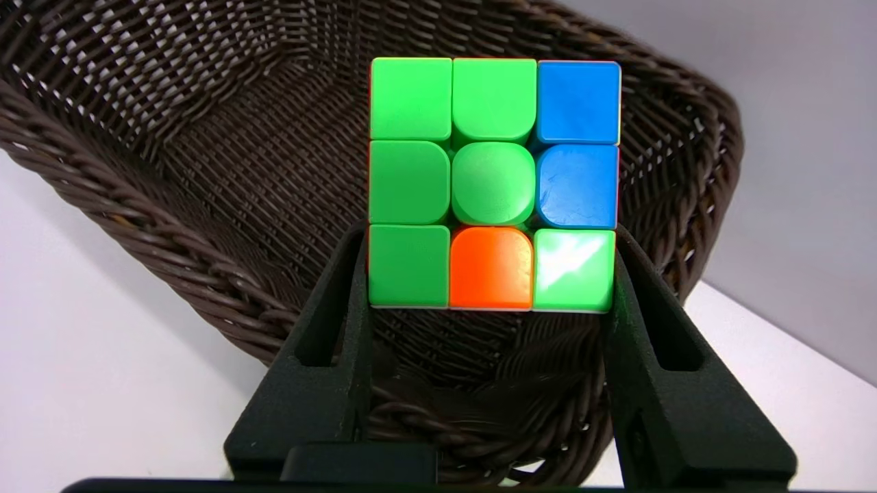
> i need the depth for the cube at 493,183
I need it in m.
Roughly 0.109m from the viewpoint.
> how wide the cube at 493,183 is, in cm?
Looks like 2.1cm.
